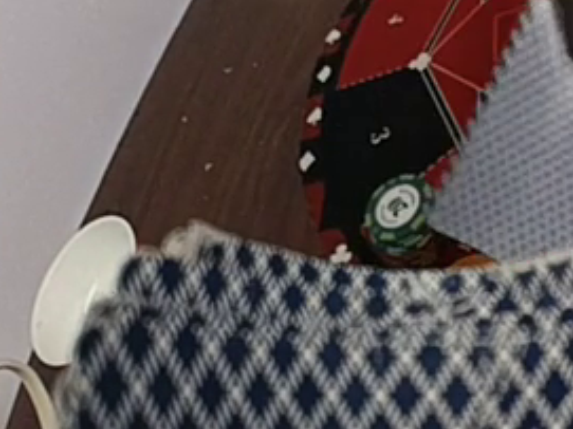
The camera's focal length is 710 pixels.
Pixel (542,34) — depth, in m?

Around 0.209 metres.

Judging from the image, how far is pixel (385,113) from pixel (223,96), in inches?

Around 7.8 inches.

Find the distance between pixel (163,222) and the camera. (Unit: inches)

Around 22.7 inches.

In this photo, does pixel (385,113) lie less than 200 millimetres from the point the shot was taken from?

No.

